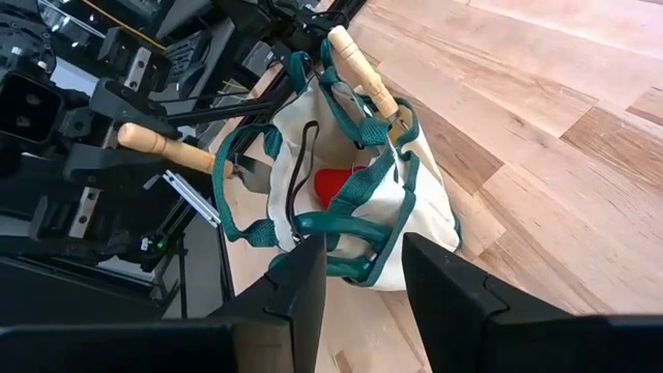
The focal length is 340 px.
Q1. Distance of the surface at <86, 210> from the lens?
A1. about 0.27 m

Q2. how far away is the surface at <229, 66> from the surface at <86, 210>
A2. about 0.87 m

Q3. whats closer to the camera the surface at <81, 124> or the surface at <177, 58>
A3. the surface at <81, 124>

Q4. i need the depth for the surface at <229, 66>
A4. about 1.03 m

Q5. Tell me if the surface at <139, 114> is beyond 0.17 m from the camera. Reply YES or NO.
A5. YES

